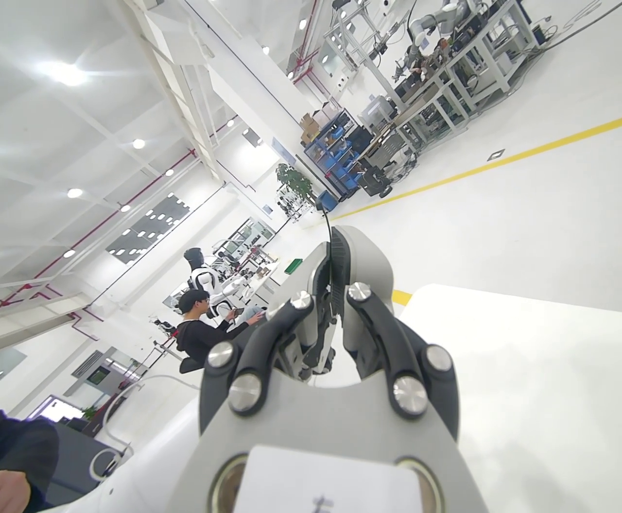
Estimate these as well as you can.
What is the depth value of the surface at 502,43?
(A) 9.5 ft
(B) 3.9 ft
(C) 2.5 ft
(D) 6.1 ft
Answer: A
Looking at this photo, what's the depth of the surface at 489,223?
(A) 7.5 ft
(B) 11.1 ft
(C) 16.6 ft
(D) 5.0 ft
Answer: D
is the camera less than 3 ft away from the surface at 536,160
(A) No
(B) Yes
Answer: A
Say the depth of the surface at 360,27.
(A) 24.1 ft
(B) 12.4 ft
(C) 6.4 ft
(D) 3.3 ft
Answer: B
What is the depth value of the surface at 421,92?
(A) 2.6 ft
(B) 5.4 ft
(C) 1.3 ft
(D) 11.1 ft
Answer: D
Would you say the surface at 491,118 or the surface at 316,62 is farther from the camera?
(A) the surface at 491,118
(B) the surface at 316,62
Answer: B
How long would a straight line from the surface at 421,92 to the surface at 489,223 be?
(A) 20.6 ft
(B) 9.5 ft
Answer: B
